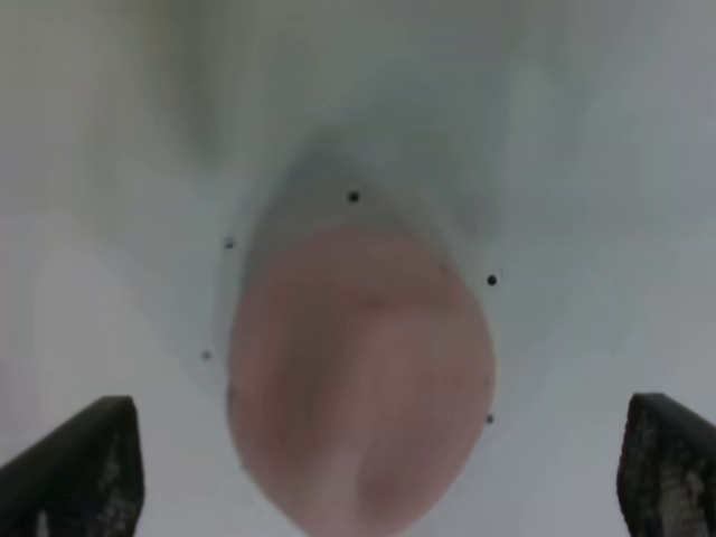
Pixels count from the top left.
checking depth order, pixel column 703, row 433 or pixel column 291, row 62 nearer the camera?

pixel column 703, row 433

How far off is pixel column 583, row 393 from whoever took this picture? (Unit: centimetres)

~18.4 cm

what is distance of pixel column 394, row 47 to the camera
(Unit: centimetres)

~16.4 cm

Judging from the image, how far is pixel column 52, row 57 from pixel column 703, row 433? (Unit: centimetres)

~16.1 cm

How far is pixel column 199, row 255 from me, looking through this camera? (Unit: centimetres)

~17.8 cm

